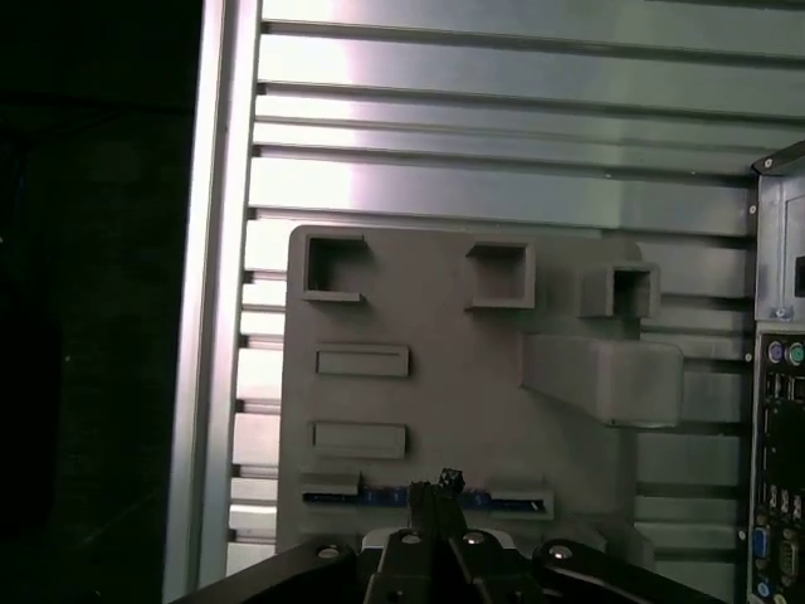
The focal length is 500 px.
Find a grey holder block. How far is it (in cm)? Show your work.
Pixel: (624, 383)
Endpoints: (599, 420), (604, 339)
Size in the image = √((604 − 599)² + (420 − 339)²) = 81 px
True size ≈ 2.7 cm
Distance = focal length × true size / size in the image = 500 × 2.7 / 81 = 16.7 cm
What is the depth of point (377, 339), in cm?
30.1
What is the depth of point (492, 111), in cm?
31.3
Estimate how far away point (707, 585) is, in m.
0.307
